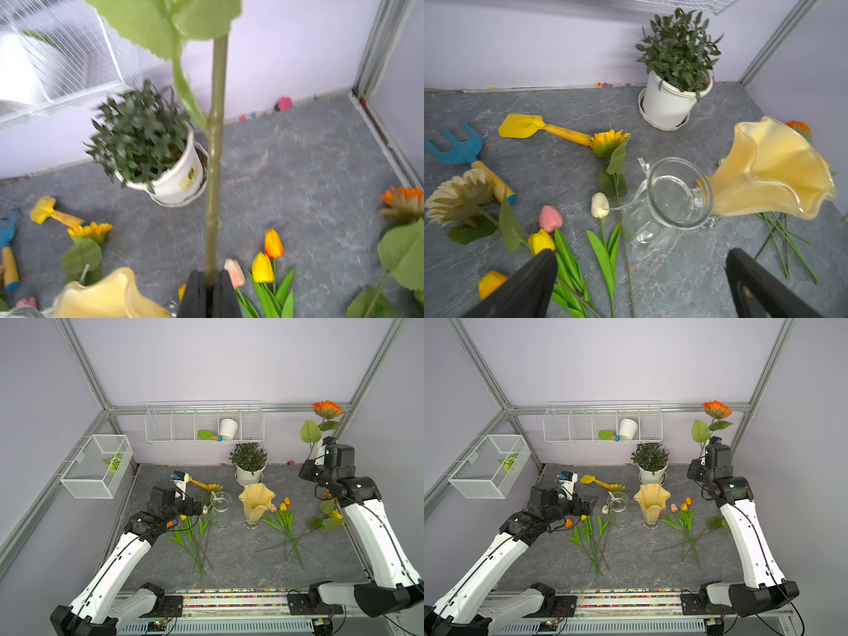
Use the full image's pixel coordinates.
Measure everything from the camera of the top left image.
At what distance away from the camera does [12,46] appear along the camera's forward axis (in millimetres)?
304

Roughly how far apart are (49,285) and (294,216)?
55.4cm

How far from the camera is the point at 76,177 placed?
2.098 feet

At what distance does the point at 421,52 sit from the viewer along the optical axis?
1.344ft

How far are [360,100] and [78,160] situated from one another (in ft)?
2.527

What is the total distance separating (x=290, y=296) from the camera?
1.206 ft

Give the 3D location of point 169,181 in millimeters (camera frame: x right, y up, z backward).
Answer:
(-77, -37, -410)

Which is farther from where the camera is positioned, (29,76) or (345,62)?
(345,62)

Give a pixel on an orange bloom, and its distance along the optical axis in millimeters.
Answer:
(423, 204), 355 millimeters

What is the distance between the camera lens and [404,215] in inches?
15.02

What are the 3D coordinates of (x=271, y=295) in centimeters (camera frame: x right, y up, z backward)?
(10.0, -21.4, -38.8)

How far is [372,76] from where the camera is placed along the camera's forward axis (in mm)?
520

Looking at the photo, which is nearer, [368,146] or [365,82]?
[368,146]

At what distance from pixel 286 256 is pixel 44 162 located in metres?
0.692

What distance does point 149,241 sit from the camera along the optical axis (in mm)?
498

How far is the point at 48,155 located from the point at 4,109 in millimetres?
355

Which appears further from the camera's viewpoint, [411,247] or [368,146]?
[368,146]

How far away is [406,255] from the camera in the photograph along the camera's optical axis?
1.123 ft
